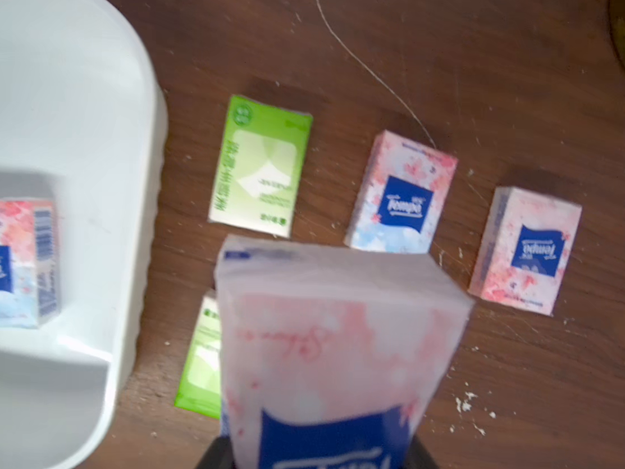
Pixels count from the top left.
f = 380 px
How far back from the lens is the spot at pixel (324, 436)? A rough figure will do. 0.08 meters
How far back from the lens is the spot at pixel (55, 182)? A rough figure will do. 0.25 meters
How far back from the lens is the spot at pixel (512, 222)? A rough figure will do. 0.27 meters
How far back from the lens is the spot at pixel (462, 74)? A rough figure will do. 0.28 meters
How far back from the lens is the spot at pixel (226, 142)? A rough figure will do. 0.24 meters
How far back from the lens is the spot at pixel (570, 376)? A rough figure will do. 0.31 meters
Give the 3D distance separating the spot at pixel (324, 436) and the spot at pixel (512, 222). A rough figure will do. 0.24 meters
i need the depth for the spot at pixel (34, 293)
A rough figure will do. 0.23 meters
